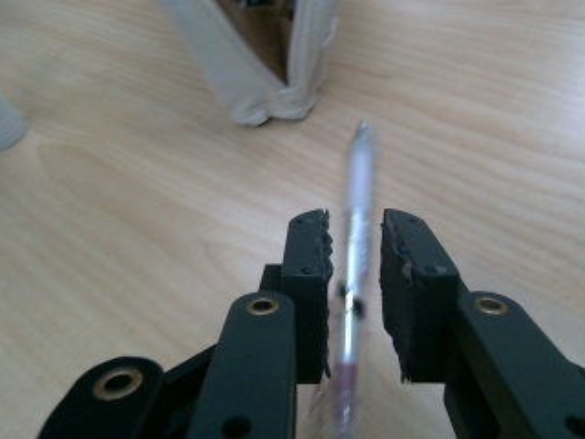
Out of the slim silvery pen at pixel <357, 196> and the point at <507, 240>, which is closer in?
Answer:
the point at <507, 240>
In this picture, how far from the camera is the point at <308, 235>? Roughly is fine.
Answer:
9 cm
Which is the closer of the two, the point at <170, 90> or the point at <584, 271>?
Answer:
the point at <584, 271>
